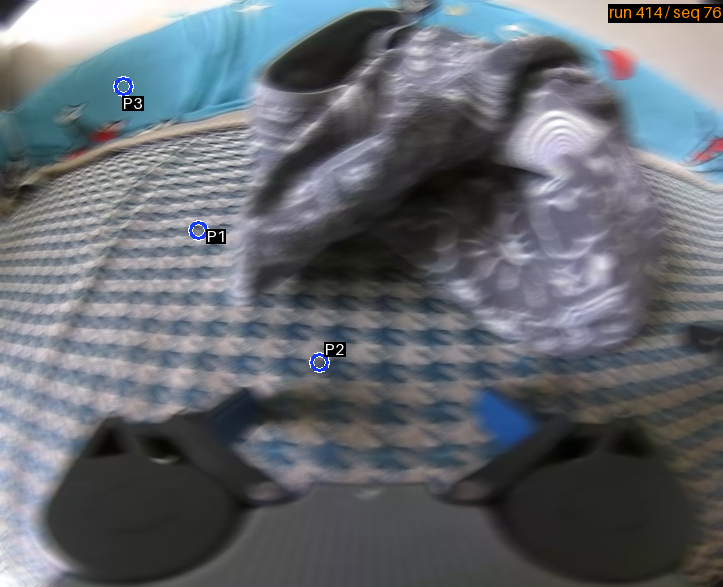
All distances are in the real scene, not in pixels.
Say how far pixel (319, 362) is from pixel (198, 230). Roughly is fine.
0.15 m
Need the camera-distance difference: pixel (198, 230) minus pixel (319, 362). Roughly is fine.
Around 0.06 m, I think.
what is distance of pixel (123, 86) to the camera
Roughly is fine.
Pixel (123, 86) sits about 0.31 m away.
